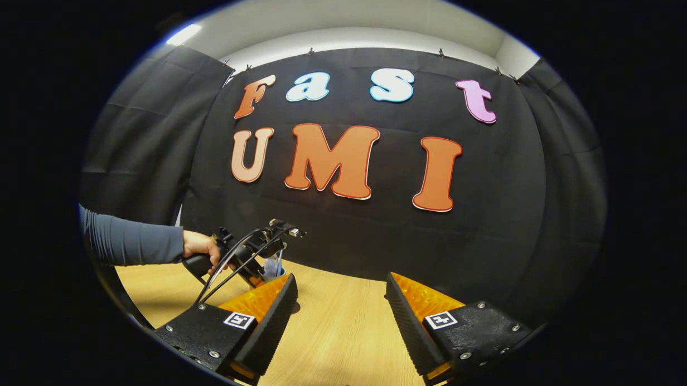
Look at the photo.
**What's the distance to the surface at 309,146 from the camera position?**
67.8 centimeters

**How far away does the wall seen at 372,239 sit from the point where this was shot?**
63.2 centimeters

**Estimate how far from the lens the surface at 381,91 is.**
60.1 centimeters

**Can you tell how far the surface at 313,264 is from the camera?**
69.8 centimeters

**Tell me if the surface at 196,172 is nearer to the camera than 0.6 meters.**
No

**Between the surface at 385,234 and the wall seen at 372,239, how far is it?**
5.2 centimeters

